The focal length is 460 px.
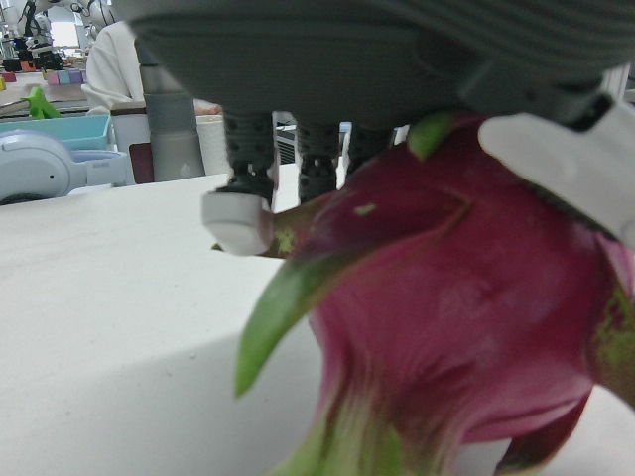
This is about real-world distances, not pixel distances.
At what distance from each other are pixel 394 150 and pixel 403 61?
0.029 metres

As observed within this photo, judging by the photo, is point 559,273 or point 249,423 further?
point 249,423

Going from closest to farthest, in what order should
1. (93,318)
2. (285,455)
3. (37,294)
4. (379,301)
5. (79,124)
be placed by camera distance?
(379,301), (285,455), (93,318), (37,294), (79,124)

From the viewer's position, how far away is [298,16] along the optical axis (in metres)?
0.073

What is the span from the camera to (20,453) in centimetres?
17.5

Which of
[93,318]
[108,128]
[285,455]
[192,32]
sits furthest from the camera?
[108,128]

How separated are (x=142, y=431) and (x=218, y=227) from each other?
11.2 cm

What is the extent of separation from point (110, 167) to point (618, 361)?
0.530m

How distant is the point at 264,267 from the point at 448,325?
0.227 metres

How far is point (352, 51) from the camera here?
0.253 feet

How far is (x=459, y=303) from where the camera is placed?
0.314 feet

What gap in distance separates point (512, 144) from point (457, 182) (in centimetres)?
1.8

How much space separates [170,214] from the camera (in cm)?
41.0

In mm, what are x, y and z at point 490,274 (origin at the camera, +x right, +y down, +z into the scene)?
(35, 8, 95)

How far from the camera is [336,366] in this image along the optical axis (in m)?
0.103

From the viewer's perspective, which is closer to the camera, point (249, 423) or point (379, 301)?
point (379, 301)

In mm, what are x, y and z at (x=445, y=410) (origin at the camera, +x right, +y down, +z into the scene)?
(28, 38, 100)

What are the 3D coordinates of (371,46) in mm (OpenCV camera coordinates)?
(9, -31, 76)

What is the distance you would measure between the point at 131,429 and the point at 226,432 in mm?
39

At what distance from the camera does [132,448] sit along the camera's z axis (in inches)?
6.94

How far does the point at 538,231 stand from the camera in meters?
0.094

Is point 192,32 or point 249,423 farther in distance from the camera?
point 249,423

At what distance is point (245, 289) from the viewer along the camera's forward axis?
28.8 centimetres
